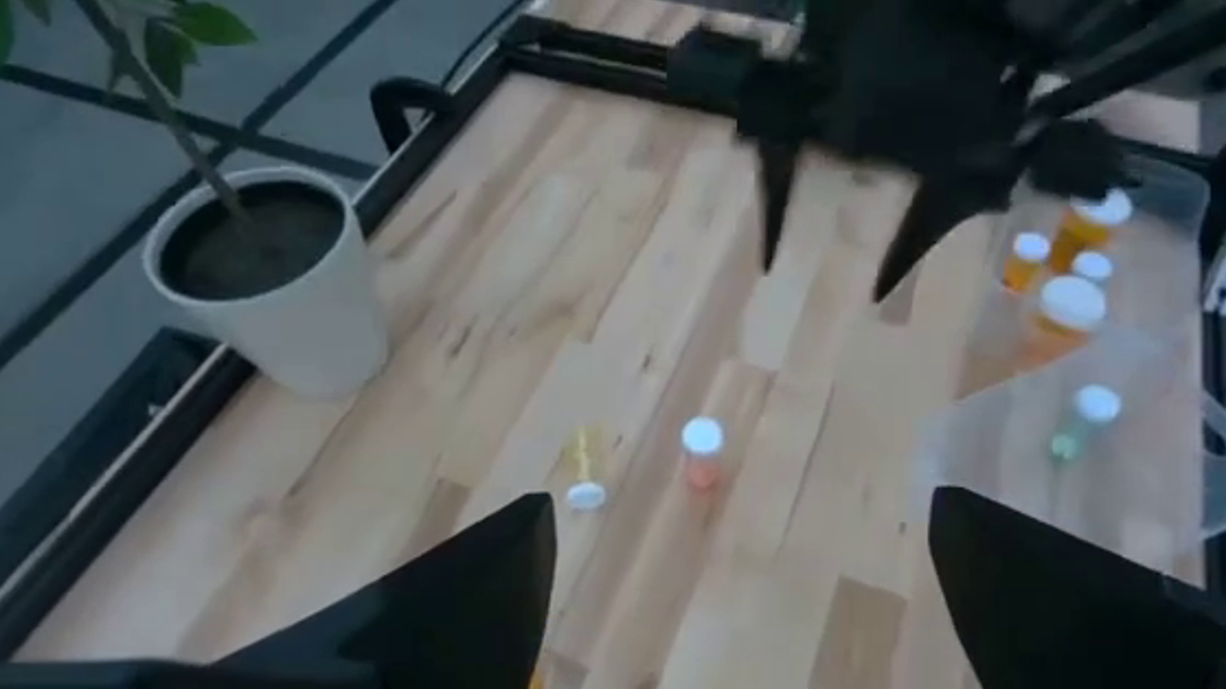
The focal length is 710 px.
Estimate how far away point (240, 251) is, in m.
0.49
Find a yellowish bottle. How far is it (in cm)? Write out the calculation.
Position in the image: (1069, 317)
Opposite edges: (1034, 317), (1088, 335)
Size in the image = sqrt((1088 - 1034)^2 + (335 - 317)^2) = 57 px
True size ≈ 3.9 cm
Distance = focal length * true size / size in the image = 710 * 3.9 / 57 = 48.6 cm
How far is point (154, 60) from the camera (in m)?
0.32
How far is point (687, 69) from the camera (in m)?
0.28
